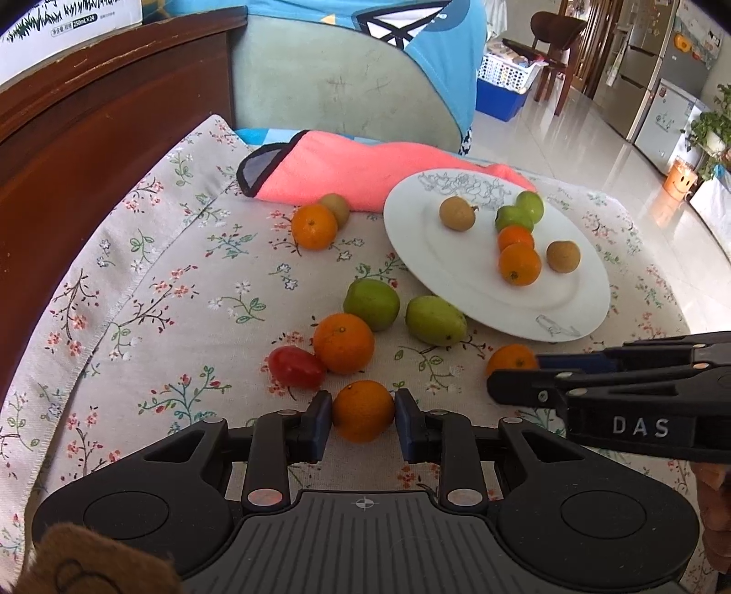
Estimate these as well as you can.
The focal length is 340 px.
[request] how far is it the floral table located at column 137, row 292 to the round orange located at column 363, row 410
Measure in cm. A rough figure will do.
[reply] 19
[request] Which is farther from the spot the photo was taken from, the surface at column 126, row 328 or the round orange located at column 363, row 410?
[reply] surface at column 126, row 328
[request] Tell me the distance between the surface at column 118, row 308 and the surface at column 610, row 342. Measure in cm. A rough figure will do.
[reply] 38
[request] Which object has the greater depth, the floral table located at column 137, row 292 or the surface at column 345, row 423?
[reply] floral table located at column 137, row 292
[request] In the actual world, the surface at column 345, row 423 is how far from the surface at column 121, row 317? Measure in cm. A rough figure will do.
[reply] 18
[request] How far into the scene is the surface at column 323, row 326, counting from the camera? Measure in cm. A rough figure will do.
[reply] 18
[request] Estimate depth: the surface at column 444, row 393. Measure in cm. A rough figure will do.
[reply] 19
